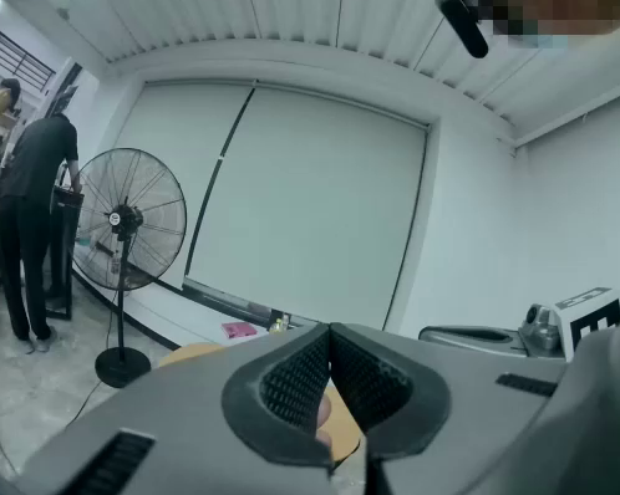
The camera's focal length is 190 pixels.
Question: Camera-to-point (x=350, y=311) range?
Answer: The depth is 1.47 meters.

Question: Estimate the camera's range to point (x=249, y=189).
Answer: 1.49 meters.

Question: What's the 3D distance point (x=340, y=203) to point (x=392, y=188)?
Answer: My estimate is 0.47 meters.

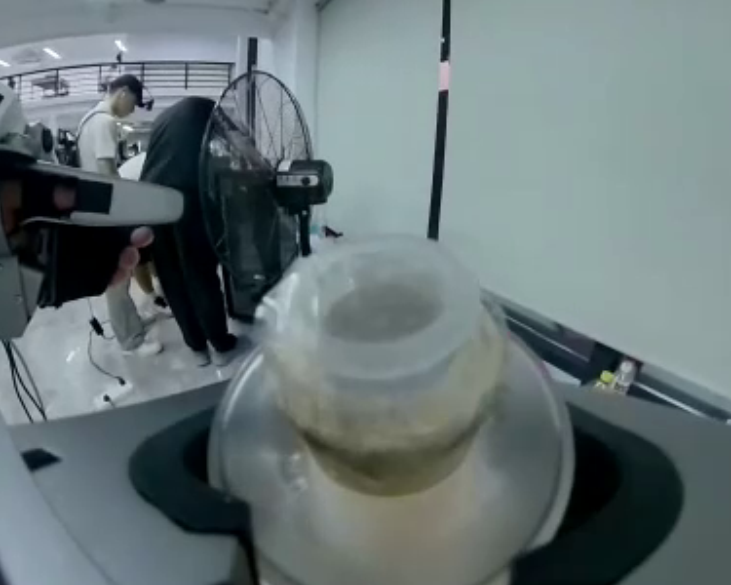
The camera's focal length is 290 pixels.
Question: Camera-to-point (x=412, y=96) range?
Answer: The depth is 1.25 meters.

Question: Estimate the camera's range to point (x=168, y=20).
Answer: 2.07 meters.

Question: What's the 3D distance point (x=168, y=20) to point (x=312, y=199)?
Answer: My estimate is 3.41 meters.

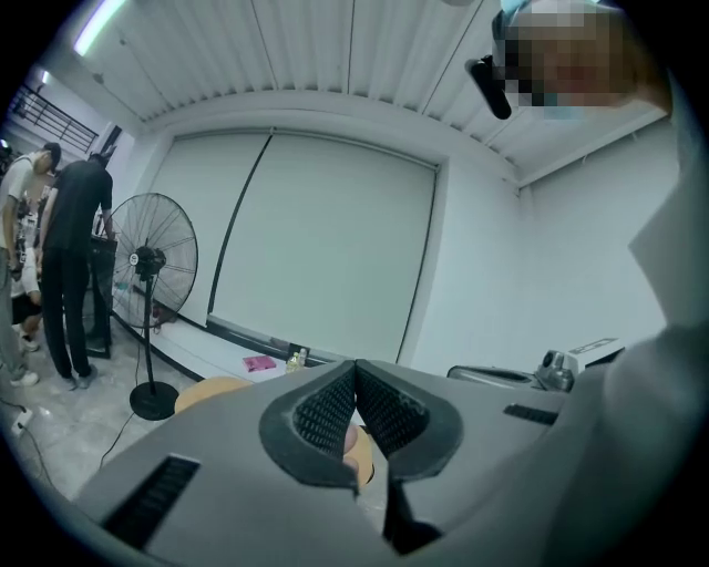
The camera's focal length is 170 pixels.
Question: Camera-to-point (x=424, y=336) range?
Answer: The depth is 1.18 meters.

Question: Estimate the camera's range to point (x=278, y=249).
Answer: 1.31 meters.

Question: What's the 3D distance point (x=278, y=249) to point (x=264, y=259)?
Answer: My estimate is 0.15 meters.

